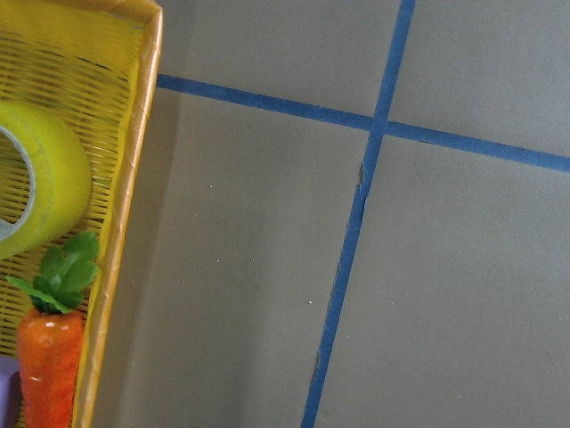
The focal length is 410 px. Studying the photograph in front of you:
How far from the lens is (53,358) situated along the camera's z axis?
289 millimetres

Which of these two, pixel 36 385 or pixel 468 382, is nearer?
pixel 36 385

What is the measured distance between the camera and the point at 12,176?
31.4 centimetres

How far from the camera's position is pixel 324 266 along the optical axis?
1.022ft

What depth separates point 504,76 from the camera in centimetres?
29.0

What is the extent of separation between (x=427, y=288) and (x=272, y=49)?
8.27 inches

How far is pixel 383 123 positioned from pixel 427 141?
0.112 feet

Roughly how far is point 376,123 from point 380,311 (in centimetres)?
14.0

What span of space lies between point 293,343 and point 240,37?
23.3cm

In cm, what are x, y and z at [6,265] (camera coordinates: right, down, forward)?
(-21.8, 4.1, 32.0)

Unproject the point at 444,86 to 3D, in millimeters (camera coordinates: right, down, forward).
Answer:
(113, -89, 293)

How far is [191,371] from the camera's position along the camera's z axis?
12.83 inches

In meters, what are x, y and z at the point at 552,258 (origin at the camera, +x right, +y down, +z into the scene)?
(0.195, 0.033, 0.300)

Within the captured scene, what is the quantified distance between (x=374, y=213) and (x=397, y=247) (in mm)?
31

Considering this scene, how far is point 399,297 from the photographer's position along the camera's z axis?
1.018ft

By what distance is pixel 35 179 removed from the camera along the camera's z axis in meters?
0.263

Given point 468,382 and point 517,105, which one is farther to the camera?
point 468,382

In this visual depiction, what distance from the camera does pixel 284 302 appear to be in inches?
12.45

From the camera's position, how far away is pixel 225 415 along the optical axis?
32.8cm

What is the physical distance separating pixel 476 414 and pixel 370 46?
0.943 feet
